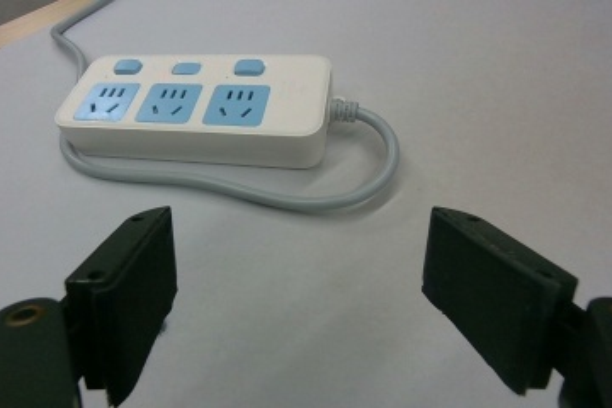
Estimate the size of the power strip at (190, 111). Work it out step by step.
Physical size ≈ 16.7 cm
Edges: (58, 111), (328, 111)
Apparent size = 328 − 58 = 270 px
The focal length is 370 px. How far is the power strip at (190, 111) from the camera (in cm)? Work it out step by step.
Distance from the camera = focal length × physical size ÷ apparent size = 370 × 16.7 ÷ 270 = 22.9 cm
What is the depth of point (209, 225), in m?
0.204
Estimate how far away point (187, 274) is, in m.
0.189
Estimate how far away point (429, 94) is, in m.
0.244
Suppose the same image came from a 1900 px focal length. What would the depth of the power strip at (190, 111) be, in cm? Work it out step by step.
Distance from the camera = focal length × physical size ÷ apparent size = 1900 × 16.7 ÷ 270 = 117.5 cm
